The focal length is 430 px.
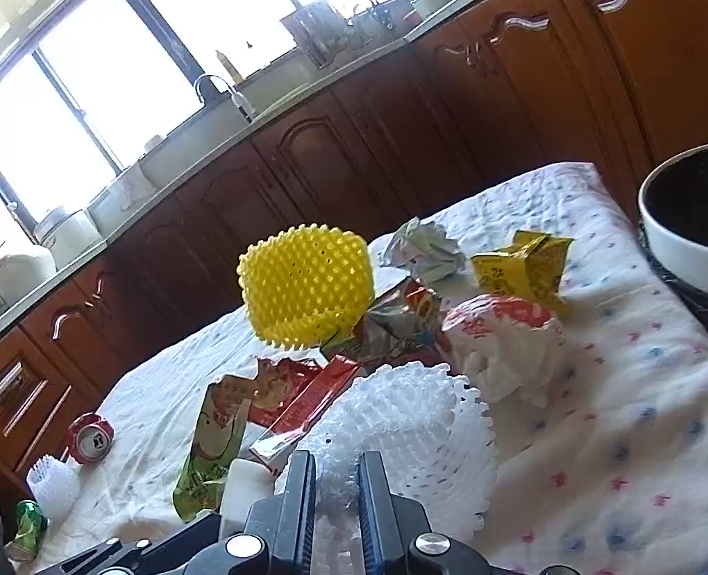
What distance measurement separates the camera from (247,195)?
1.530 meters

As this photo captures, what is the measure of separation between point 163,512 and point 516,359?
11.68 inches

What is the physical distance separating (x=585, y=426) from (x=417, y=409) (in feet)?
0.312

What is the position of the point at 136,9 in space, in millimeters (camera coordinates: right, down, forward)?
(-1102, -1552, 1709)

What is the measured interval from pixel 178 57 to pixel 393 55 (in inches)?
45.04

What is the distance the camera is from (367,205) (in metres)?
1.603

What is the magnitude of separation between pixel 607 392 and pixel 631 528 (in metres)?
0.077

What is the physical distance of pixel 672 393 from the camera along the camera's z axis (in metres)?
0.159

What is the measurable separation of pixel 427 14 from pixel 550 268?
1.620m

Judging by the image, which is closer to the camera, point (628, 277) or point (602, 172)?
point (628, 277)

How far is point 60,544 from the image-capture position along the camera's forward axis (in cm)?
34.8

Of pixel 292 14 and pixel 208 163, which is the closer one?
pixel 208 163

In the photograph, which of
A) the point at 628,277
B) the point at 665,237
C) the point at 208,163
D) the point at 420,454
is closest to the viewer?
the point at 420,454

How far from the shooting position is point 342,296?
28.6 centimetres

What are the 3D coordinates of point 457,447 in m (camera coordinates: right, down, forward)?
(0.035, 0.053, 0.133)

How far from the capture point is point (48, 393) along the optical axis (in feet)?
2.719

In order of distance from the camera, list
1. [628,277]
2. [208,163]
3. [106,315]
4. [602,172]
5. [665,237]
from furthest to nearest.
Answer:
[208,163], [106,315], [602,172], [628,277], [665,237]

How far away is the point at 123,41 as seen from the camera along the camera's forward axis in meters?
1.785

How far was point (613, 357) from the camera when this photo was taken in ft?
0.669

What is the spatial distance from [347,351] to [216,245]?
140.7 cm

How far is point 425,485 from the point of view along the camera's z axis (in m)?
0.126

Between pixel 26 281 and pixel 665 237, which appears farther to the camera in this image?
pixel 26 281

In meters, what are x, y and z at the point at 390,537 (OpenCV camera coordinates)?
(0.008, 0.050, 0.075)
